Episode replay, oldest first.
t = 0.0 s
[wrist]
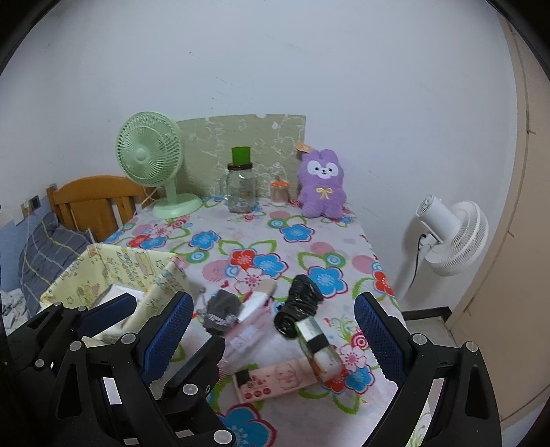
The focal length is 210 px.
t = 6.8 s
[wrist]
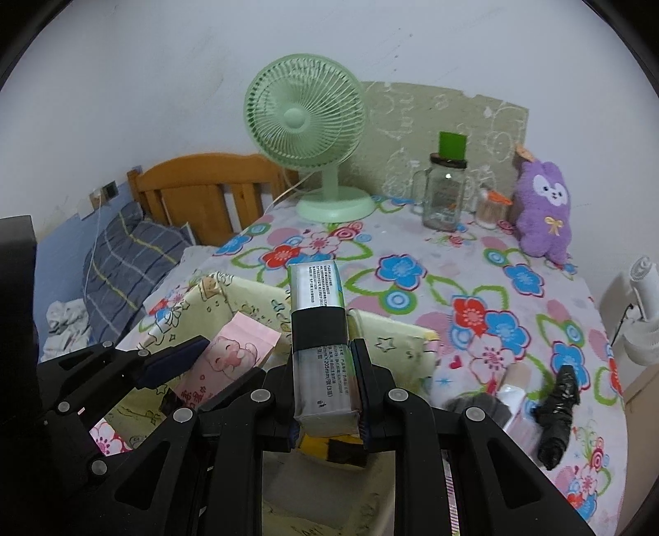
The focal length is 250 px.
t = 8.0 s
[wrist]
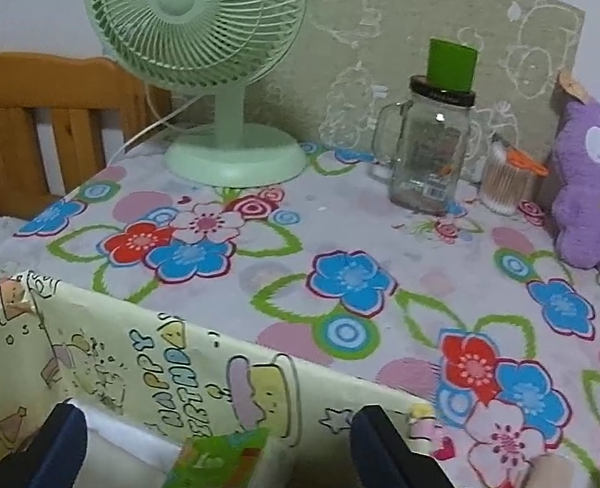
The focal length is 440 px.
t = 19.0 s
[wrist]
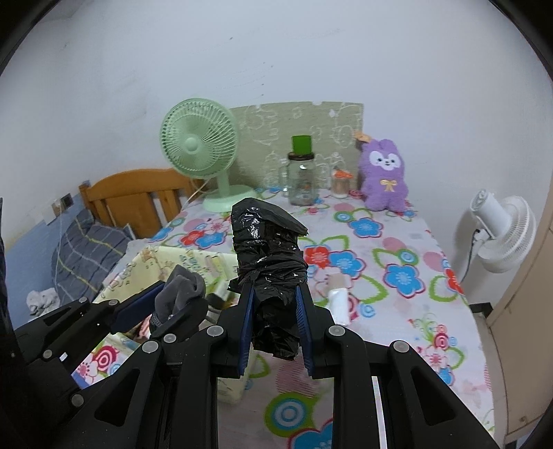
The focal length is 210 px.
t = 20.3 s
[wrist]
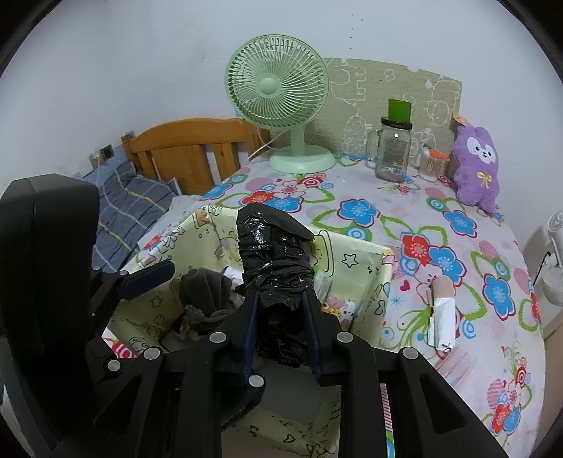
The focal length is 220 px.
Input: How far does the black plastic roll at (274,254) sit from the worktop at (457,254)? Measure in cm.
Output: 30.8 centimetres
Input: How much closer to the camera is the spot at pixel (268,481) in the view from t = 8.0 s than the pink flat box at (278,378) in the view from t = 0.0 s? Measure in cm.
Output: 5.8 centimetres
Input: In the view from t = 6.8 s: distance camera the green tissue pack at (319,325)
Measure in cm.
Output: 9.5 centimetres
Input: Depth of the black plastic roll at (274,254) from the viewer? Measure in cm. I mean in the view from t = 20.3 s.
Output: 14.0 centimetres
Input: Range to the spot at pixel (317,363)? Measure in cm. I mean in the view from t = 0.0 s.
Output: 19.0 centimetres
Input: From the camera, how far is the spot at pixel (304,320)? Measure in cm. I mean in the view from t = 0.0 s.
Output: 23.2 centimetres
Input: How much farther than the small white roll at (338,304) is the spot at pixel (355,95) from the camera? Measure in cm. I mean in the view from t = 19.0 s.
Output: 21.4 centimetres
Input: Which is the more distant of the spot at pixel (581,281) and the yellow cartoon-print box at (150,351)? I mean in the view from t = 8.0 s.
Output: the spot at pixel (581,281)
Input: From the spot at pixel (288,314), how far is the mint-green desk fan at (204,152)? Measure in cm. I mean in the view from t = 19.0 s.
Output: 45.4 centimetres
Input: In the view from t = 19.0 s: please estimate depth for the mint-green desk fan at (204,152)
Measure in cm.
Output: 45.8 centimetres
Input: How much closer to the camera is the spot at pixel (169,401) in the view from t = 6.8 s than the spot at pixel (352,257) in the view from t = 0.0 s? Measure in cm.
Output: 29.8 centimetres
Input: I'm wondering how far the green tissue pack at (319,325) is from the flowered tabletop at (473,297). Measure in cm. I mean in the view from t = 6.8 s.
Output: 29.2 centimetres
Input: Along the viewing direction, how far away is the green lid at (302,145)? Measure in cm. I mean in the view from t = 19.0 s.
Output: 49.5 centimetres
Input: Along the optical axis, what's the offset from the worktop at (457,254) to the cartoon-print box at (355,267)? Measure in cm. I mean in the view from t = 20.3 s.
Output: -8.3 centimetres
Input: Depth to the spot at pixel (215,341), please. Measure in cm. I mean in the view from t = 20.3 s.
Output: 7.6 centimetres
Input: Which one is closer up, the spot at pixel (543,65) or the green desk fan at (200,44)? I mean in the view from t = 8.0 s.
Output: the green desk fan at (200,44)
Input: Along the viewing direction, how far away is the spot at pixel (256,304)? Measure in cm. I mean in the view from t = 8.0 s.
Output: 32.7 centimetres
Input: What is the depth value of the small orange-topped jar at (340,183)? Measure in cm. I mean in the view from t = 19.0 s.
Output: 57.0 centimetres
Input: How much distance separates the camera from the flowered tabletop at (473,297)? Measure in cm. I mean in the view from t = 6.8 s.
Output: 30.6 centimetres
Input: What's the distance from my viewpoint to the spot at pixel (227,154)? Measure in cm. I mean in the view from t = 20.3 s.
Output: 72.7 centimetres
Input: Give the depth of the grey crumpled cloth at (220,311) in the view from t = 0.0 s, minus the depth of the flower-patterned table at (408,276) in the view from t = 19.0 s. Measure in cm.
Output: -6.5 centimetres
